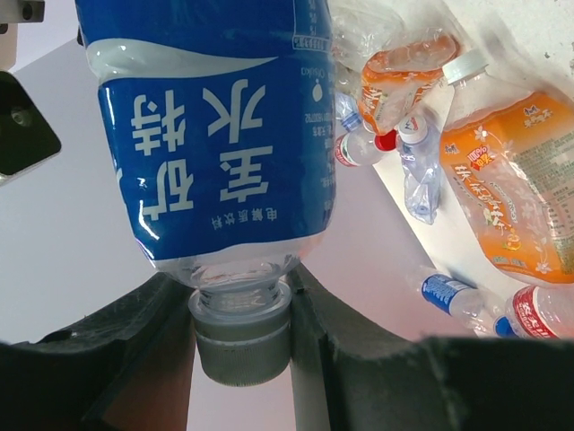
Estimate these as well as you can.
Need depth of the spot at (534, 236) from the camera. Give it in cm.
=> 31.6 centimeters.
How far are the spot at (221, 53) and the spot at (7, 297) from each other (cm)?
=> 86.7 centimeters.
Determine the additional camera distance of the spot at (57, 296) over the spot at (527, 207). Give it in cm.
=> 41.9 centimeters.
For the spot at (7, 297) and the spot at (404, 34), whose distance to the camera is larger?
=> The spot at (7, 297).
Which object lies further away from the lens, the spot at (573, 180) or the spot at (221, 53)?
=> The spot at (573, 180).
